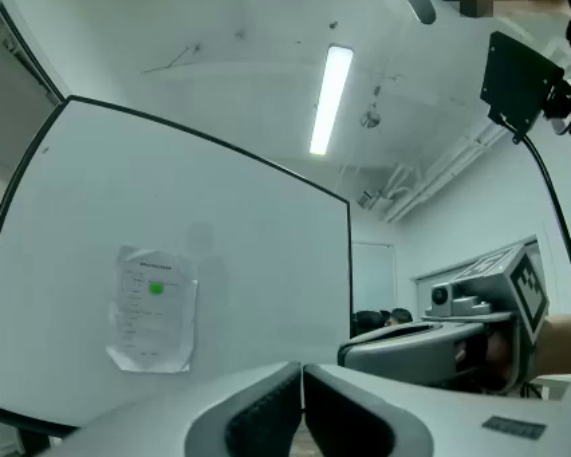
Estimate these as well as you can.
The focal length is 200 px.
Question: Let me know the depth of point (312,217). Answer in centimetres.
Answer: ~79.0 centimetres

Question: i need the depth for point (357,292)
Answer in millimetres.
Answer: ~2716 millimetres

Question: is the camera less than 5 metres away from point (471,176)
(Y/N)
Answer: Y

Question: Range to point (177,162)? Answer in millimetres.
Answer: ~562 millimetres

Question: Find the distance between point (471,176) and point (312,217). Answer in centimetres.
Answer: ~288.2 centimetres

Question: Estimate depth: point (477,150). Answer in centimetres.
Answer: ~178.9 centimetres

